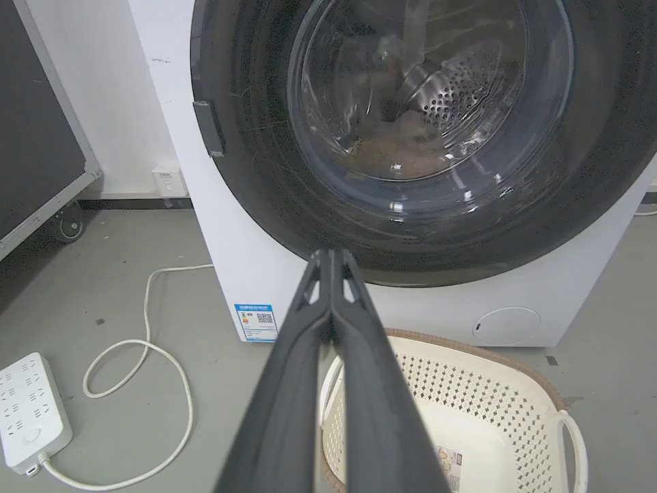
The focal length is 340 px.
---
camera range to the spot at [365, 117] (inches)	16.4
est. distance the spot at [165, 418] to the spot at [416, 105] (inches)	25.9
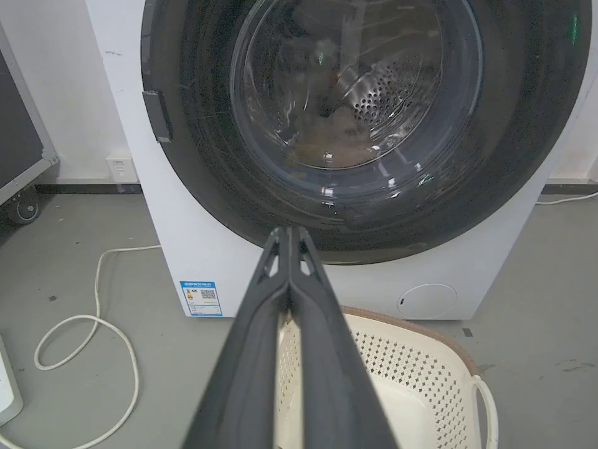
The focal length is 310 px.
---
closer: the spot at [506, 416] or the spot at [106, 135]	spot at [506, 416]
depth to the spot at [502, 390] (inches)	22.2
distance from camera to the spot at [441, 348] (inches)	19.0
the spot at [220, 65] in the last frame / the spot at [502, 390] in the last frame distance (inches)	28.4
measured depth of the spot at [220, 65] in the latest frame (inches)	14.0
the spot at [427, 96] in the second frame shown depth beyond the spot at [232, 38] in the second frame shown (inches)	2.3
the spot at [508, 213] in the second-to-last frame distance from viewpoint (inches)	15.6
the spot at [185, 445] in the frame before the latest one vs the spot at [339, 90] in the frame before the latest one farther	spot at [185, 445] in the frame before the latest one
